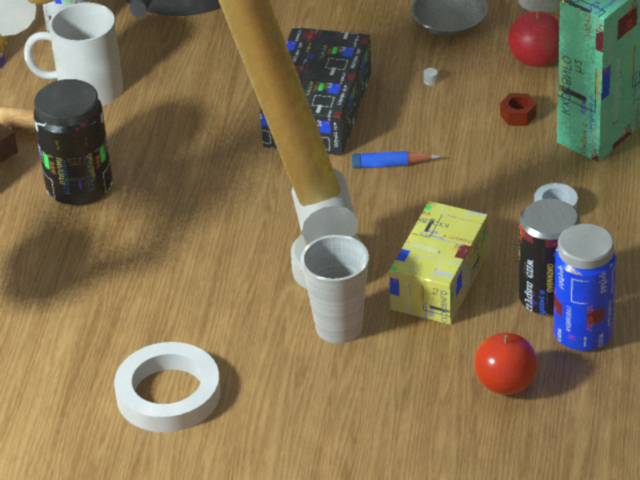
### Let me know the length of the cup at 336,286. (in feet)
About 0.4 feet.

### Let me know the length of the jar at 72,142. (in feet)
About 0.5 feet.

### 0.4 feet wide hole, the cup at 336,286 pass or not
Yes.

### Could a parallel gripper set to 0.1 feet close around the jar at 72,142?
No.

